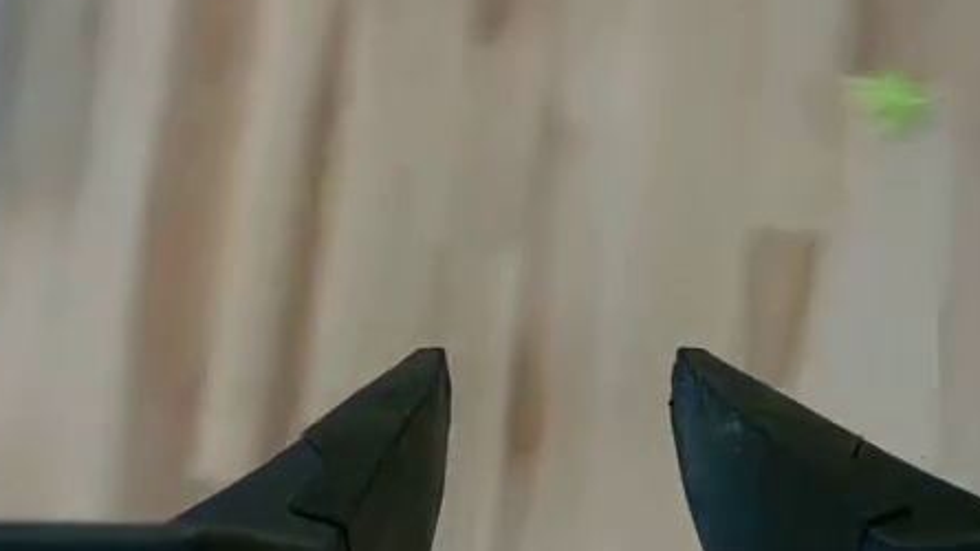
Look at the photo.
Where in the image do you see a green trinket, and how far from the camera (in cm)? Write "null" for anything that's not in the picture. (888, 102), 30.4 cm
